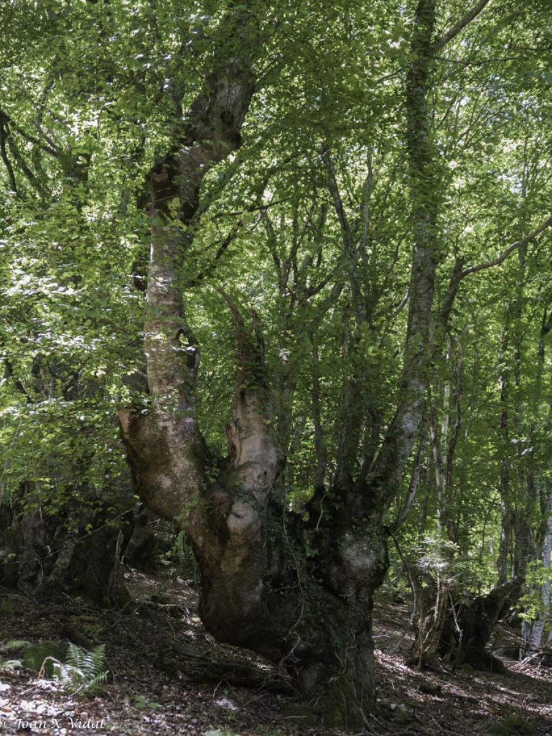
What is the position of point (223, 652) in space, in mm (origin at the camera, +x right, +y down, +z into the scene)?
(-745, 4063, 8336)

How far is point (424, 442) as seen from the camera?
32.2ft

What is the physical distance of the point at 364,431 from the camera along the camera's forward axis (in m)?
8.48

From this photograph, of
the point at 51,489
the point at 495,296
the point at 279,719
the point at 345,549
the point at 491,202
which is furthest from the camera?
the point at 495,296

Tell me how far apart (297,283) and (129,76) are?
12.7 ft

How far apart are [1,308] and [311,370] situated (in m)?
4.16

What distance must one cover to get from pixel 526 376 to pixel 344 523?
10432mm

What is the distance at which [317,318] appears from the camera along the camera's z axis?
8500 mm

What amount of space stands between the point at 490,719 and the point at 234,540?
5.38m

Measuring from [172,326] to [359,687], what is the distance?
4784 millimetres

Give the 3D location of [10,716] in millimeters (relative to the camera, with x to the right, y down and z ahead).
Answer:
(-1812, 2369, 3971)

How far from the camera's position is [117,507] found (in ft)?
27.7

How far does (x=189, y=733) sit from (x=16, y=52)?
32.6 ft

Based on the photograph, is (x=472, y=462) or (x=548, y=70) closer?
(x=548, y=70)

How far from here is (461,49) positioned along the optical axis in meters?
12.5

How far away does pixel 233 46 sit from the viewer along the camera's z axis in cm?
702

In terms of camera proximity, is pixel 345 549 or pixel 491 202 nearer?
pixel 345 549

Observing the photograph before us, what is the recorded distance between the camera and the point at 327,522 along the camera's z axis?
25.4 ft

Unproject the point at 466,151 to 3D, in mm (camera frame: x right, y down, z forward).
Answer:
(3768, -4271, 11523)

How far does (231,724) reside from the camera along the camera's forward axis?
556cm

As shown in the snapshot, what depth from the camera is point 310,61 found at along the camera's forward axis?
739cm

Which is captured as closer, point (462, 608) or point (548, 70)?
point (548, 70)

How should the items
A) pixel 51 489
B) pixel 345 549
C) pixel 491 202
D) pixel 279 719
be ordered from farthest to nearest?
pixel 491 202 > pixel 51 489 > pixel 345 549 > pixel 279 719
